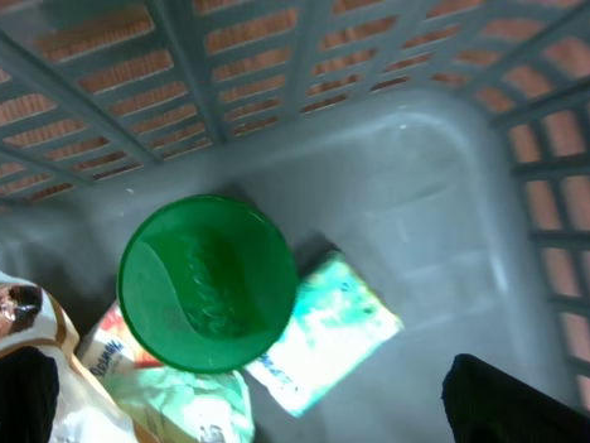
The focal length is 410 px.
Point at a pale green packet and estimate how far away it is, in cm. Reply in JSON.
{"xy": [341, 326], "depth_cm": 20.7}
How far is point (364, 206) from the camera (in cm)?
23.0
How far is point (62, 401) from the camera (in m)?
0.170
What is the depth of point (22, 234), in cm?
23.1
